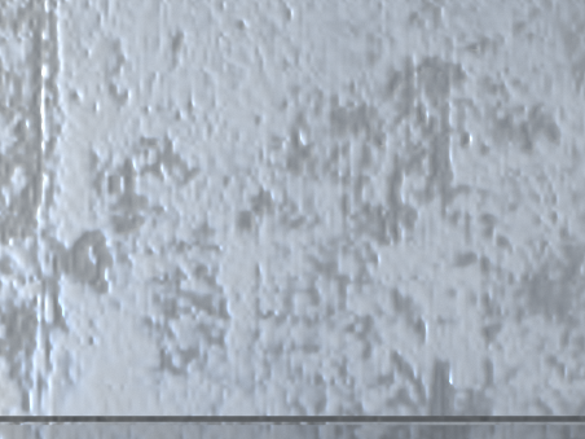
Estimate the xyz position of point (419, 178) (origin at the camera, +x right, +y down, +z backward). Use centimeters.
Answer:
(7, -2, -64)

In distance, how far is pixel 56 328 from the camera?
65 cm

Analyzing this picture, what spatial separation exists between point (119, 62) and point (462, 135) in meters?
0.19

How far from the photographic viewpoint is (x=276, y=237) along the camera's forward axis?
0.64 m

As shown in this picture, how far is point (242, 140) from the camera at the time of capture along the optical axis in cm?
64

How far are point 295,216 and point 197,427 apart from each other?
0.21m

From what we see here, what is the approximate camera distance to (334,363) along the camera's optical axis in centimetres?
64

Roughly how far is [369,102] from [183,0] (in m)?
0.12

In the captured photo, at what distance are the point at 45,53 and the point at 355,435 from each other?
30 cm

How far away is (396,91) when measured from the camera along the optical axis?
2.07 ft

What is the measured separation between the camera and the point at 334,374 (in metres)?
0.64

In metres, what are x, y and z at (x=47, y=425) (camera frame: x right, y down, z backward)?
(-0.10, 0.08, -0.45)

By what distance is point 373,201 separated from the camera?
64 cm

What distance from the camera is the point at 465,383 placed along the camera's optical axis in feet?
2.10

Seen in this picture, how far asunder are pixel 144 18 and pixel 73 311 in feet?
0.55

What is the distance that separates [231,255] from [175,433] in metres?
0.20

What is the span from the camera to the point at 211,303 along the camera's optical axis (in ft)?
2.11

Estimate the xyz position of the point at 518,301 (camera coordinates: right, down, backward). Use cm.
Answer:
(13, 5, -64)
